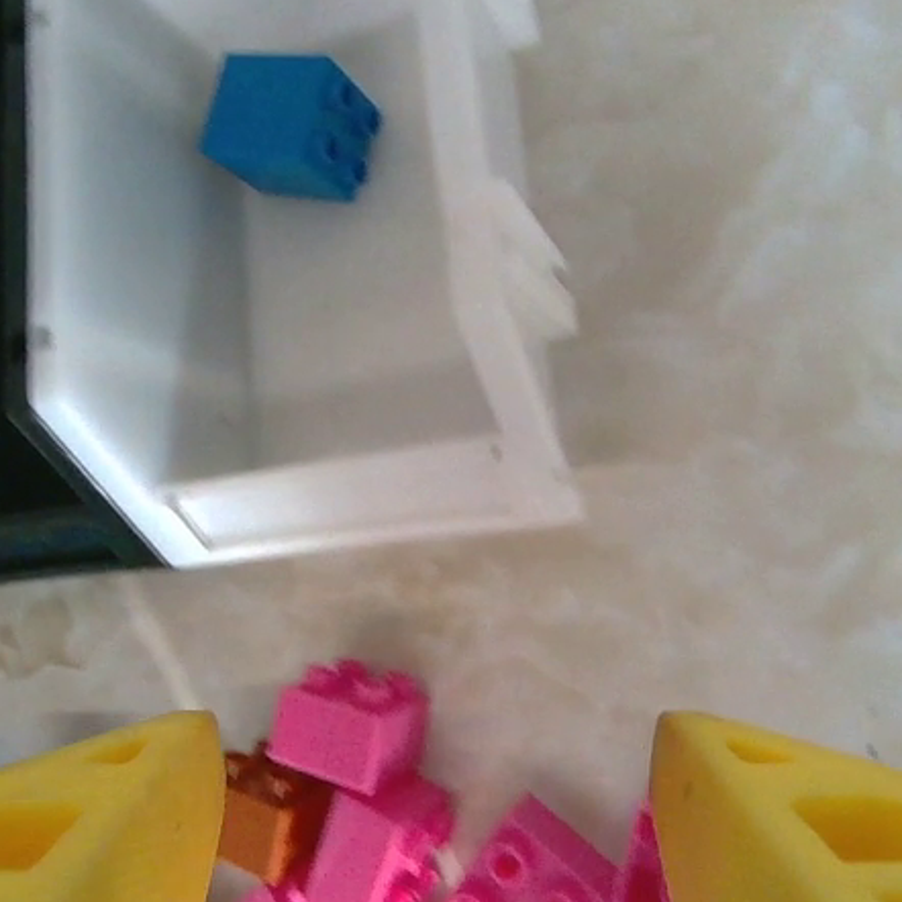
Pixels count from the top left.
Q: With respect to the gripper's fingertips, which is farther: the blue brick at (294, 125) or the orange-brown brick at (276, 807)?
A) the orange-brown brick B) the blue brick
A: B
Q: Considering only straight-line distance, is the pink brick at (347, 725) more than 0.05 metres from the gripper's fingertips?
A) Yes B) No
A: A
